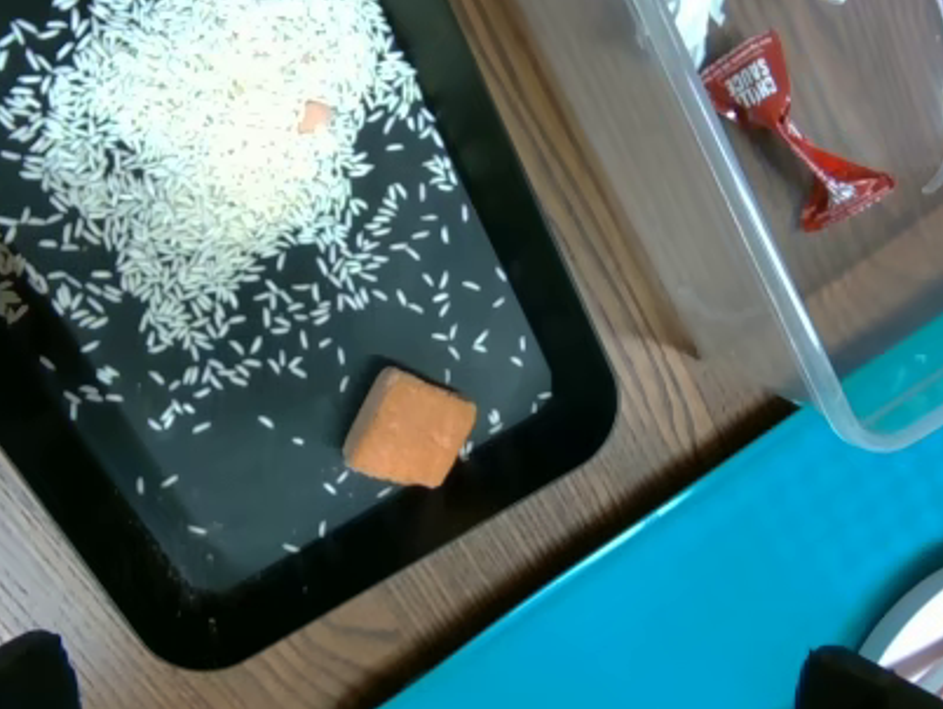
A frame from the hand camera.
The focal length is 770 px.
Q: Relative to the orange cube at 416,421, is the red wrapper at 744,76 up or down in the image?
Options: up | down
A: up
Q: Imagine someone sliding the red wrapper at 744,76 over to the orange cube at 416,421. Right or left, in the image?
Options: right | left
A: left
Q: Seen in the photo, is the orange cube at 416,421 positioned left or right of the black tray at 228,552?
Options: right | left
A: right
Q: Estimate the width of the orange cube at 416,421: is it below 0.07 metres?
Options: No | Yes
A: Yes
